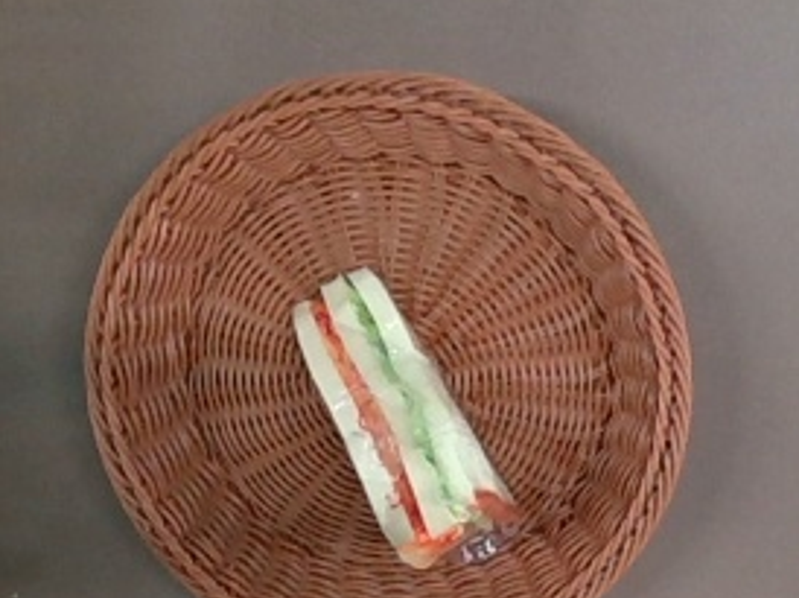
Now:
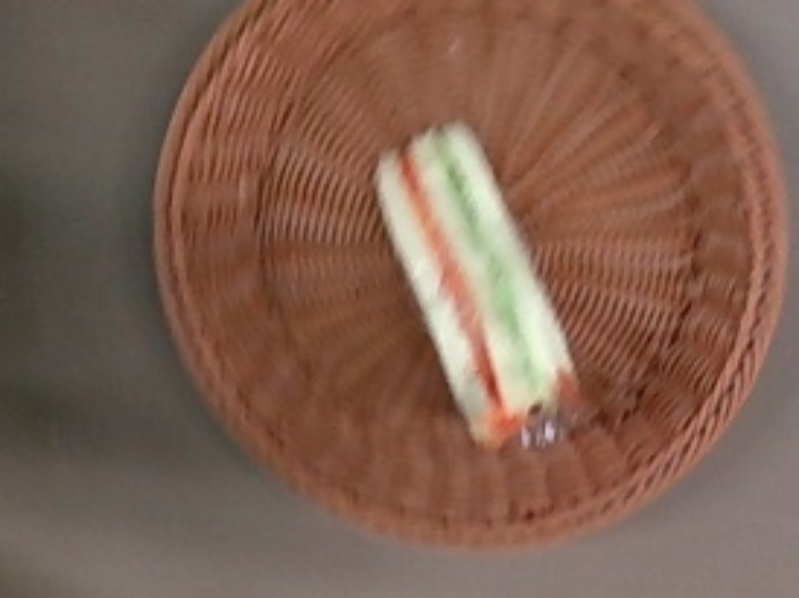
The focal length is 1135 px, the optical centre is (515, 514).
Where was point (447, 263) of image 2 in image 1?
[363, 398]
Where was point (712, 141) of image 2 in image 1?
[608, 257]
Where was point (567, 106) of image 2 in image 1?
[468, 238]
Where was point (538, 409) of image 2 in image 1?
[471, 527]
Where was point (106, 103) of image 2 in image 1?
[36, 279]
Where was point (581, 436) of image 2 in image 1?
[523, 547]
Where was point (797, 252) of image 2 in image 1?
[709, 350]
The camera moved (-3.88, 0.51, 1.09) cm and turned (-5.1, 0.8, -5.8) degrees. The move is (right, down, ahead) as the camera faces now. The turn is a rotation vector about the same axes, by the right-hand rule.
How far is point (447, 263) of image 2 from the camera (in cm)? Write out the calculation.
In image 1: (363, 398)
Lens distortion: small
Corrected for the turn = (363, 398) rotated by (5.1, -0.8, 5.8) degrees = (363, 279)
Parallax in x = 363 - 447 = -84 px
Pixels from centre = 363 - 515 = -152 px
Depth = (focal length * move right - pixels from centre * move ahead) / parallax = (1135 * (-3.88) - (-152) * 1.09) / (-84) = (-4403.8 - (-165.68)) / (-84) = -4238.12 / (-84) = 50.5 cm
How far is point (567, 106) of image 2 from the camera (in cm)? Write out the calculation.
In image 1: (468, 238)
Lens distortion: small
Corrected for the turn = (468, 238) rotated by (5.1, -0.8, 5.8) degrees = (485, 124)
Parallax in x = 485 - 567 = -82 px
Pixels from centre = 485 - 515 = -30 px
Depth = (focal length * move right - pixels from centre * move ahead) / parallax = (1135 * (-3.88) - (-30) * 1.09) / (-82) = (-4403.8 - (-32.7)) / (-82) = -4371.1 / (-82) = 53.3 cm
